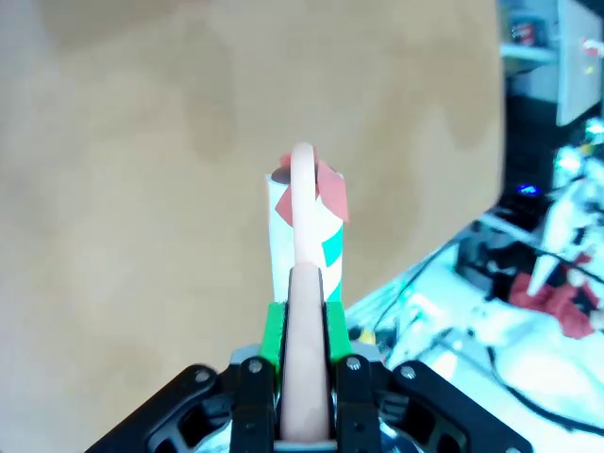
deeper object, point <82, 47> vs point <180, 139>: Point <180, 139>
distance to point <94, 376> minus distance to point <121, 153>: 0.07 m
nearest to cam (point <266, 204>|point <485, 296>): Point <266, 204>
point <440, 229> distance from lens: 0.65 m
